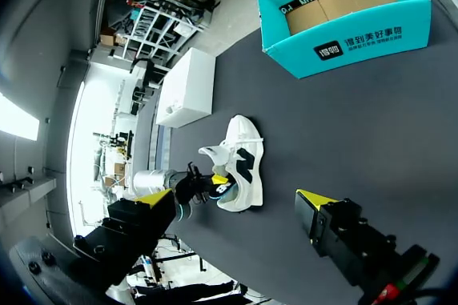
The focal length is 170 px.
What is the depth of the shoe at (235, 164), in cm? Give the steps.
Physical size ≈ 14.4 cm
Opposite edges: (213, 172), (262, 155)
Apparent size = √((262 − 213)² + (172 − 155)²) = 52 px
Distance = focal length × physical size ÷ apparent size = 170 × 14.4 ÷ 52 = 47.1 cm
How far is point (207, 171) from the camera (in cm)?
68.0
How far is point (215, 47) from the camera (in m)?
2.51
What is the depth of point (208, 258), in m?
0.59
